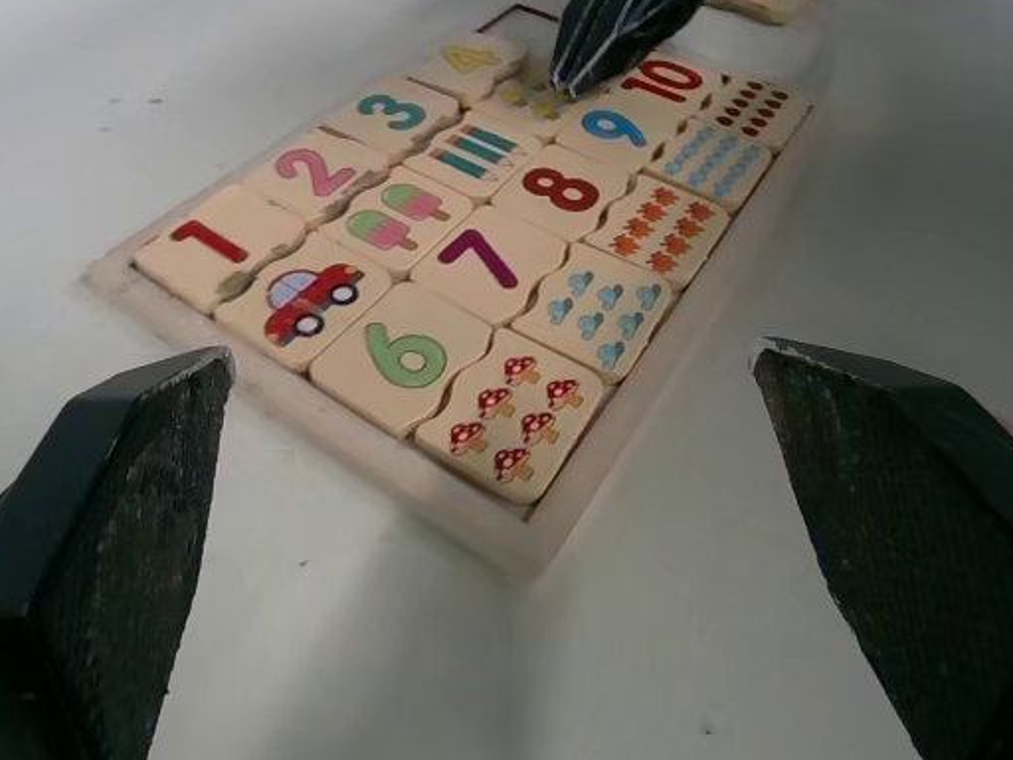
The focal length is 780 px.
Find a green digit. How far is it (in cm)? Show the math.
Location: (388, 351)
Opposite edges: (368, 349), (444, 370)
Size in the image = √((444 - 368)² + (370 - 349)²) = 79 px
Physical size ≈ 1.7 cm
Distance = focal length × physical size / size in the image = 780 × 1.7 / 79 = 16.8 cm
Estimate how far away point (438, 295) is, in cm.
18.5
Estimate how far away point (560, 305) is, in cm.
18.5
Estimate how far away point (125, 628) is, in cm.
6.8
